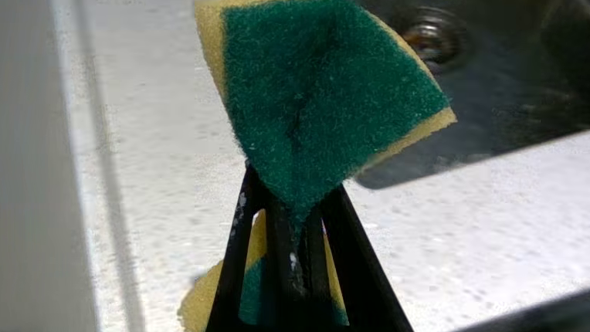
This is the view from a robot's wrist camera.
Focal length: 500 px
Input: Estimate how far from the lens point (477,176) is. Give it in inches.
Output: 13.5 in
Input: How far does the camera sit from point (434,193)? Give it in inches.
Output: 13.2 in
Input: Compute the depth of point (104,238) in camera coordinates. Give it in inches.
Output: 11.5 in
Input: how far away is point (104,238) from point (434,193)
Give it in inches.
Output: 8.3 in
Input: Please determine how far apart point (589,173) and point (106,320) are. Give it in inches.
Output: 12.5 in
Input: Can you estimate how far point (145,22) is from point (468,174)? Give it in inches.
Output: 10.9 in
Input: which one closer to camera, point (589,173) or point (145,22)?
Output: point (589,173)
